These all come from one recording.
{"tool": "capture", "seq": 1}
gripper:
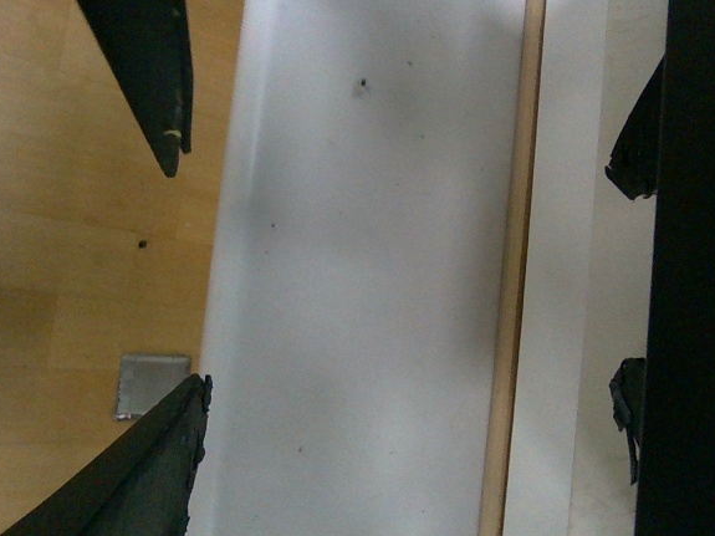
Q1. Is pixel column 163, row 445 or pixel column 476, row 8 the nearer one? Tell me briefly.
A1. That would be pixel column 163, row 445.

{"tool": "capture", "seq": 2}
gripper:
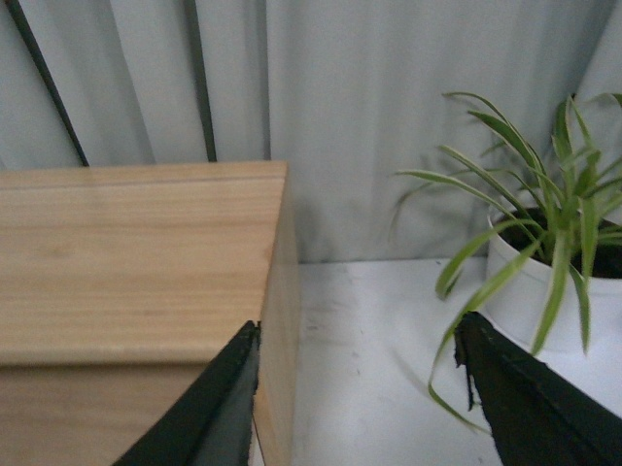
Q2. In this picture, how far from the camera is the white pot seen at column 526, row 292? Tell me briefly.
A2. The white pot seen at column 526, row 292 sits about 17.1 inches away.

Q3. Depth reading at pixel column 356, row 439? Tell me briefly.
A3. The depth is 15.6 inches.

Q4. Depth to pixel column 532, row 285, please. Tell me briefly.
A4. 16.5 inches from the camera.

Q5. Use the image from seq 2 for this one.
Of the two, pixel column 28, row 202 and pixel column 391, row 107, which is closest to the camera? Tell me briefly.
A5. Pixel column 28, row 202 is nearer.

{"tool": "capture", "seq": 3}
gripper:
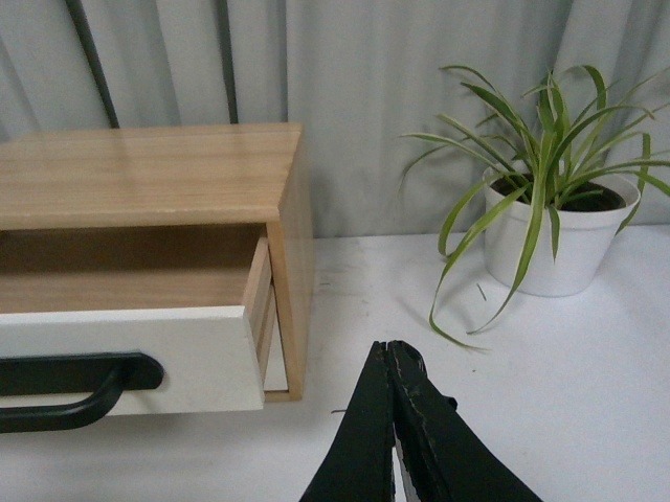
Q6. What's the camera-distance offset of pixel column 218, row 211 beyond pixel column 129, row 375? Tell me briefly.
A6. My estimate is 2.7 inches.

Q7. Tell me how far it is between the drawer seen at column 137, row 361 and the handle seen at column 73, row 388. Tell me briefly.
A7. That's roughly 1.8 inches.

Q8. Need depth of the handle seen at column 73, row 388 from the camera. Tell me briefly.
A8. It's about 9.5 inches away.

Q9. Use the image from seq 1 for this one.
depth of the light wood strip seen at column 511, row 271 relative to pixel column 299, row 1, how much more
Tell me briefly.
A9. Close to 2.4 inches.

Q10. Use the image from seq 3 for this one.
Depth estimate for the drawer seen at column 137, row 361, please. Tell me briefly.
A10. Approximately 9.2 inches.

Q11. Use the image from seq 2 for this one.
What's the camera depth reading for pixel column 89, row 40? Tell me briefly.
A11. 16.3 inches or so.

